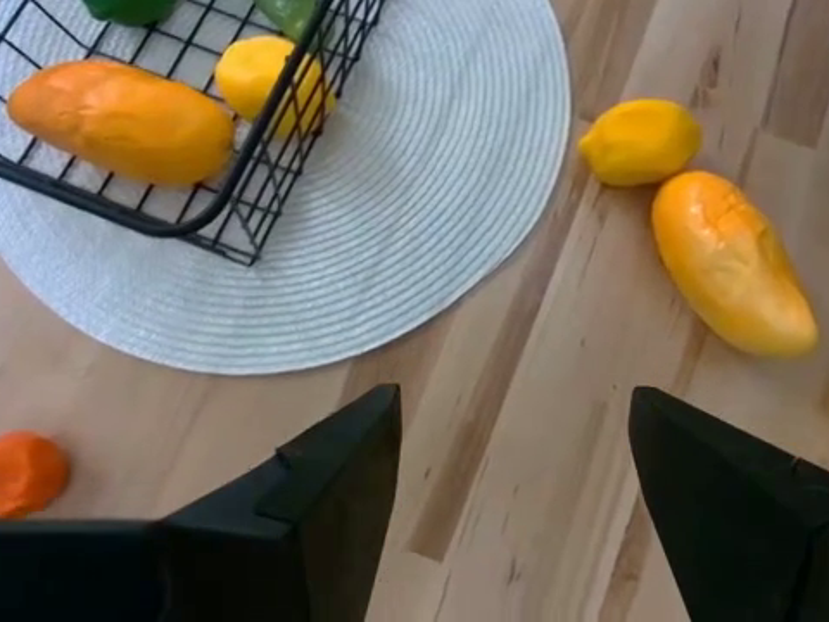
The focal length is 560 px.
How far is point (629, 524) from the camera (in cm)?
30.4
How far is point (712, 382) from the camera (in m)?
0.323
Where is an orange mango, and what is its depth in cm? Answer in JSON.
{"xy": [121, 120], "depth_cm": 28.2}
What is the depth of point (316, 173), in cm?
33.6
